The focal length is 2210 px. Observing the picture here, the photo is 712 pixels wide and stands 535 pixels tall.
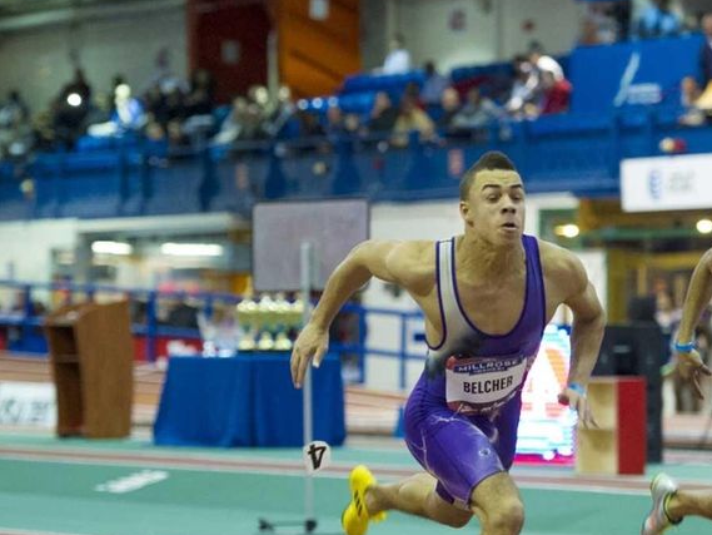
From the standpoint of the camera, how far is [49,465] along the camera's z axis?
69.8 ft

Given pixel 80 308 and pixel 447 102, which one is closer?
pixel 80 308

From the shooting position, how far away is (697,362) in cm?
979

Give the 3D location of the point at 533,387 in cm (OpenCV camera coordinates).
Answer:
(157, 106, 1949)

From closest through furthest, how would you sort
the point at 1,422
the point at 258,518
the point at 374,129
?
the point at 258,518
the point at 1,422
the point at 374,129

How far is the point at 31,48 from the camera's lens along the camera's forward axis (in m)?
50.5

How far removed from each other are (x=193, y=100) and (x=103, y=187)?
88.4 inches

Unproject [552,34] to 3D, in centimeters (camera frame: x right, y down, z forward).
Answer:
(349, -413, 3943)

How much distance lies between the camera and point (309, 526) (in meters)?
16.4

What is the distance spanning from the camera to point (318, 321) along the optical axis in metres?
8.47

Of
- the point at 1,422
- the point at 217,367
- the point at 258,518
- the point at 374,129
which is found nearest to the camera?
the point at 258,518

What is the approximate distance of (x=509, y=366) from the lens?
844cm

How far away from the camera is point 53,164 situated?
133ft

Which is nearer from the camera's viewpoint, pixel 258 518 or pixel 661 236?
pixel 258 518

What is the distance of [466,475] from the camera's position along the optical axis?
826 cm

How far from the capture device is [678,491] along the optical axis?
33.4 ft

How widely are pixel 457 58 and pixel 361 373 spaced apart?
974 centimetres

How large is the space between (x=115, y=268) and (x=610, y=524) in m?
25.7

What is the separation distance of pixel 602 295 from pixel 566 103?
121 inches

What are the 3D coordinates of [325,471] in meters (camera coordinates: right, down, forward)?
(-0.26, 1.79, 19.36)

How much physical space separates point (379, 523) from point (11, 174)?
80.9 ft

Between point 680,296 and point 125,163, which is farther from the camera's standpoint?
point 125,163

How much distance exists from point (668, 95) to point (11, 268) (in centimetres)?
1533
